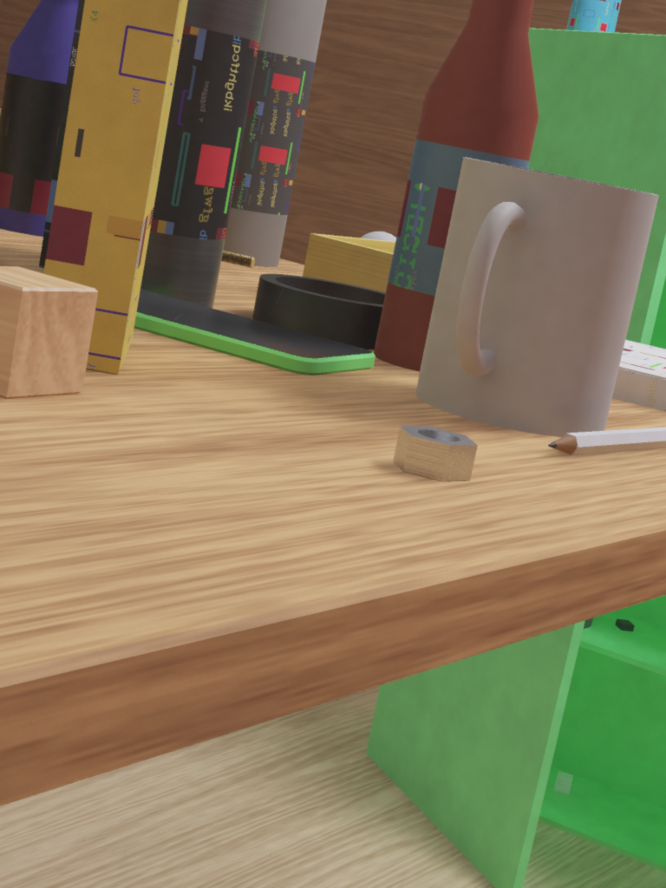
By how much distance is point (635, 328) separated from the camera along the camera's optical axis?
185.7 centimetres

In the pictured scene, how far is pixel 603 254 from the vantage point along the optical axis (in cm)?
67.1

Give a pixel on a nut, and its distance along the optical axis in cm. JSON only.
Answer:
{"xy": [434, 453], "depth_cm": 55.1}

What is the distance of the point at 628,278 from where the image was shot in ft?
2.250

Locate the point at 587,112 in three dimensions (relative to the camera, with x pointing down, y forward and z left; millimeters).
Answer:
(-425, 1986, -326)

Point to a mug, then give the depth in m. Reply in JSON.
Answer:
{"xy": [534, 299], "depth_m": 0.671}

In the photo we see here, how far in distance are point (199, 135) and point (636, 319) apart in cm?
111.1

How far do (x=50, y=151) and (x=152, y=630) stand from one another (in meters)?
0.777

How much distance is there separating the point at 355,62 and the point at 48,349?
3.697 metres

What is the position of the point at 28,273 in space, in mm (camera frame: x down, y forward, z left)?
(-64, 577, 114)

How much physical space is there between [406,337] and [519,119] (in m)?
0.124

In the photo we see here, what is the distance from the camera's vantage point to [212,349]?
0.739 m

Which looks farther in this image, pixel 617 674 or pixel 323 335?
pixel 617 674

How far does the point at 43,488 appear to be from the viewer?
443mm

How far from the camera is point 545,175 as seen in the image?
2.172 feet

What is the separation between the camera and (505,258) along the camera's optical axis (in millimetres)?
673

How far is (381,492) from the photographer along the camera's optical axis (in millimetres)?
518

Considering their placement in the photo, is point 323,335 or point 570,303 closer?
point 570,303

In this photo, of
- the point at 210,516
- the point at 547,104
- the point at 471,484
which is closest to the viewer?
the point at 210,516
